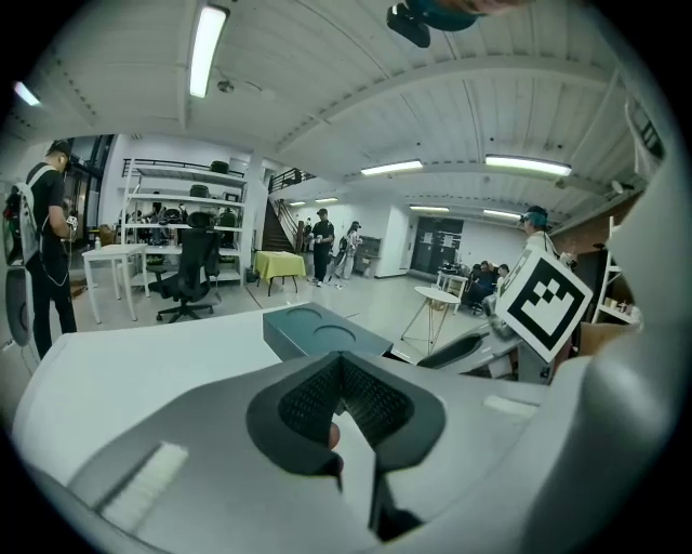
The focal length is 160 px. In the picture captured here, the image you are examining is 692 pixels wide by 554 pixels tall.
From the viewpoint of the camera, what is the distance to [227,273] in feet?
8.911

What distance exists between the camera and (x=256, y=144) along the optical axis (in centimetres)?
256.3

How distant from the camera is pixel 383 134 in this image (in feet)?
7.115

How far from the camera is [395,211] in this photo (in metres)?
4.831

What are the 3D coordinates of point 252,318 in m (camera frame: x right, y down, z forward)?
(-0.254, 0.129, 0.425)

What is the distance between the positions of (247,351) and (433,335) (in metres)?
2.398

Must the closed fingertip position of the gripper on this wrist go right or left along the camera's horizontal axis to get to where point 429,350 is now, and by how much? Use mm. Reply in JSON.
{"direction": "right", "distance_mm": 1064}

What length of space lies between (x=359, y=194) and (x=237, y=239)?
4.054 meters

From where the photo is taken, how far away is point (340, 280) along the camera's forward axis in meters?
4.189

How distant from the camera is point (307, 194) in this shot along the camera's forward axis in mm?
5735

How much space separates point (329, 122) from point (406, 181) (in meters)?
2.784

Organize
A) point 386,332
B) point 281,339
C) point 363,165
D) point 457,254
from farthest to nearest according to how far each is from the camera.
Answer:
point 457,254, point 363,165, point 386,332, point 281,339

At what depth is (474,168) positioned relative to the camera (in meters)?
2.160

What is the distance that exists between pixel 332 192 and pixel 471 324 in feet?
18.728

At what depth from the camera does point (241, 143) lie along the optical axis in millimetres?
2371

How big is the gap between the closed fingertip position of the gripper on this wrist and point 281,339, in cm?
22.4

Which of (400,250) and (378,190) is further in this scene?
(400,250)

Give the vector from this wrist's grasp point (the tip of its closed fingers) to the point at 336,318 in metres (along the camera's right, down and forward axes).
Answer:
(-0.018, 0.051, 0.259)

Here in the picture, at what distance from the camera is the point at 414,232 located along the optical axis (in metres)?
5.890

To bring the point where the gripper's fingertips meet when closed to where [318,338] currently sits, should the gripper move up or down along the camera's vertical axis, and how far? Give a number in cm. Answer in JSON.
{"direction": "down", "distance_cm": 6.5}

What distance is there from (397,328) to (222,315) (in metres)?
2.313

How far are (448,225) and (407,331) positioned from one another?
500.6cm

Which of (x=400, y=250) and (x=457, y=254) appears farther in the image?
(x=400, y=250)

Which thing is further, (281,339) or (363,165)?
(363,165)

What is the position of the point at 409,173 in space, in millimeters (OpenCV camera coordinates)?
(1462, -2155, 3031)

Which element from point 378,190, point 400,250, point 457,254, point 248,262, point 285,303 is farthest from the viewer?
point 400,250

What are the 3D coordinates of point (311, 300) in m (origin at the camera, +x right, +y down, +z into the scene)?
(-0.493, 0.447, 2.699)
